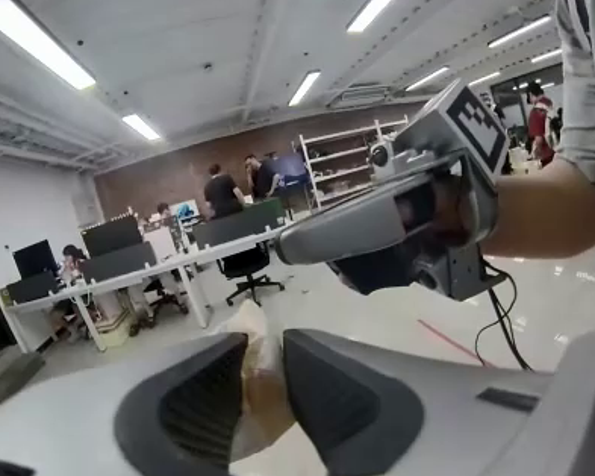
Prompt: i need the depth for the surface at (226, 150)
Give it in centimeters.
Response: 461.7 centimeters

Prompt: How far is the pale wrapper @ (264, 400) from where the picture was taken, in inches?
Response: 3.8 inches

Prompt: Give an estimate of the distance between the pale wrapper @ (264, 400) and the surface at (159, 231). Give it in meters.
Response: 2.182 meters

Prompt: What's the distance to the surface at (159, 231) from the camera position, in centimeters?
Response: 187.6 centimeters

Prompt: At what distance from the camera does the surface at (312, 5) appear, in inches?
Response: 68.3 inches

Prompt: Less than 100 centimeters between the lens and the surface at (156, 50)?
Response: No

